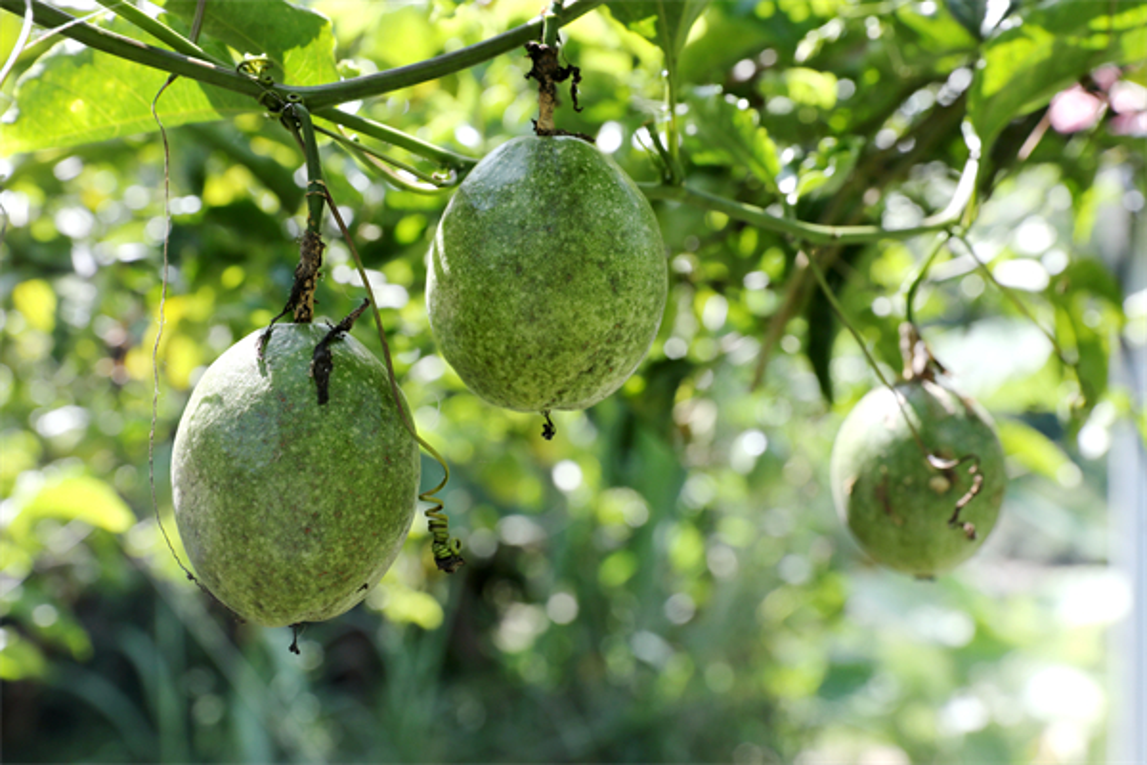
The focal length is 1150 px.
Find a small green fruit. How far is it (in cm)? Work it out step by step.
Location: (291, 479)
Opposite edges: (287, 624), (299, 326)
Apparent size = √((299 − 287)² + (624 − 326)²) = 298 px
Physical size ≈ 6.9 cm
Distance from the camera = focal length × physical size / apparent size = 1150 × 6.9 / 298 = 26.6 cm
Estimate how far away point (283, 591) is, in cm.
26.3
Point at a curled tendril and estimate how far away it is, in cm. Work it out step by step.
Location: (442, 538)
Opposite edges: (427, 492), (452, 572)
Apparent size = √((452 − 427)² + (572 − 492)²) = 84 px
Physical size ≈ 2.0 cm
Distance from the camera = focal length × physical size / apparent size = 1150 × 2.0 / 84 = 27.4 cm
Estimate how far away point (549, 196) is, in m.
0.272
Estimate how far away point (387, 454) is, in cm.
27.1
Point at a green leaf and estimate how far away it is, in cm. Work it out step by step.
Location: (71, 505)
Opposite edges: (16, 503), (130, 509)
Apparent size = √((130 − 16)² + (509 − 503)²) = 114 px
Physical size ≈ 5.8 cm
Distance from the camera = focal length × physical size / apparent size = 1150 × 5.8 / 114 = 58.5 cm
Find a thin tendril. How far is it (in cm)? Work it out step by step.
Location: (159, 331)
Opposite edges: (167, 79), (182, 568)
Apparent size = √((182 − 167)² + (568 − 79)²) = 489 px
Physical size ≈ 11.1 cm
Distance from the camera = focal length × physical size / apparent size = 1150 × 11.1 / 489 = 26.1 cm
